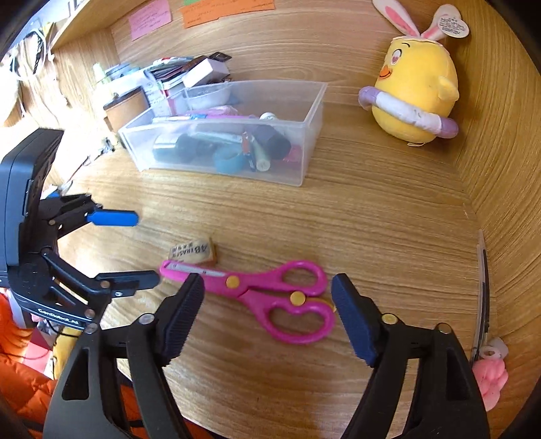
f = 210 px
Question: Which sits closer to the camera, the spot at pixel [225, 136] or the spot at pixel [301, 333], in this frame? Tell me briefly.
Answer: The closer one is the spot at pixel [301, 333].

Question: From this vantage point, how far off is the spot at pixel [348, 350]? A rough figure will do. Tell me briefly.
Answer: It's roughly 0.11 m from the lens.

Question: So how far away from us is the spot at pixel [106, 262] in this picture? A rough figure will do. Tell me briefly.
Answer: Maybe 0.18 m.

Question: is the spot at pixel [383, 104] behind the spot at pixel [346, 260] depth-wise
Yes or no?
Answer: Yes.

Question: Distance of the spot at pixel [131, 133] from the lens? A rough figure will do. Tell me briefly.
Answer: The spot at pixel [131, 133] sits about 0.22 m away.

Question: Quick check: how far is the spot at pixel [383, 104] from the spot at pixel [346, 260]? A rough figure will do. Tell me briefly.
Answer: Close to 0.20 m.

